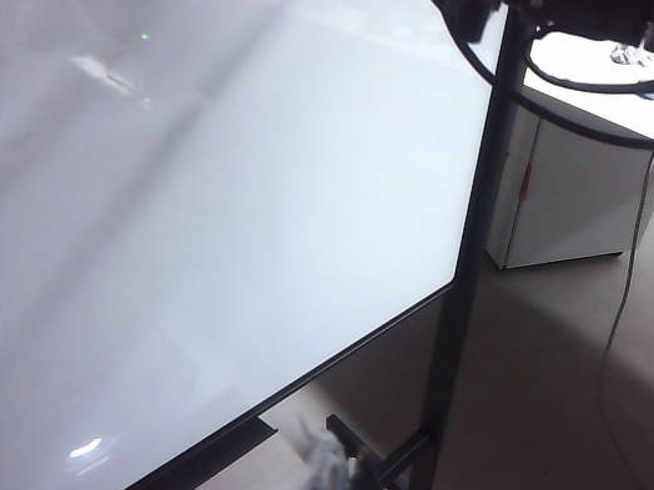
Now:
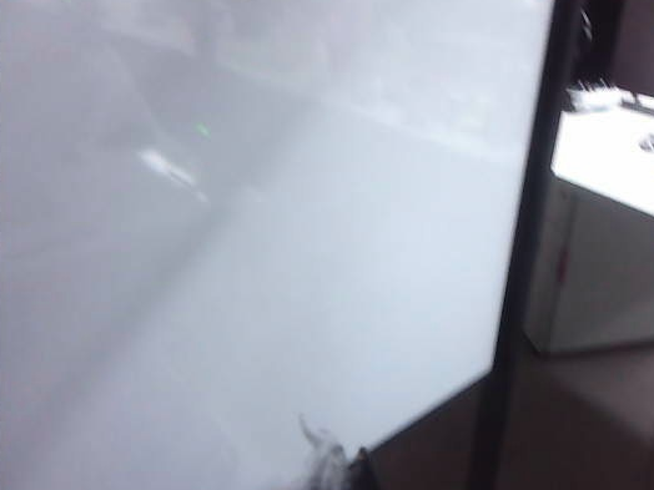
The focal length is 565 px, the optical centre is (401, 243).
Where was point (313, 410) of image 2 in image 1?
[273, 322]
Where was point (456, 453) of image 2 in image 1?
[417, 361]
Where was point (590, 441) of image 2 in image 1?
[546, 349]
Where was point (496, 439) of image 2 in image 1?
[457, 348]
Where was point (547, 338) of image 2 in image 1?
[508, 252]
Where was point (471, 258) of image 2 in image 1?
[437, 168]
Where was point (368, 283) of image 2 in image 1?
[329, 192]
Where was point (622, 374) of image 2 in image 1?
[578, 286]
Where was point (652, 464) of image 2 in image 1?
[602, 369]
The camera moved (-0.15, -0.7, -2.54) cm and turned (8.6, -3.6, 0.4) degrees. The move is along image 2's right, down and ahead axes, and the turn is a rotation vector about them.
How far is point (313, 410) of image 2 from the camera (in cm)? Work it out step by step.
Match in image 1: (273, 322)
Lens distortion: small
With the camera's turn undone = (273, 322) rotated by (-8.6, 3.6, -0.4) degrees = (307, 410)
Parallax in x = 307 - 313 = -6 px, too small to triangulate
Estimated depth: about 54.9 cm
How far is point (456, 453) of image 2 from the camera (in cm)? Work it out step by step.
Match in image 1: (417, 361)
Lens distortion: small
With the camera's turn undone = (417, 361) rotated by (-8.6, 3.6, -0.4) degrees = (455, 454)
Parallax in x = 455 - 456 = -1 px, too small to triangulate
Estimated depth: about 151.6 cm
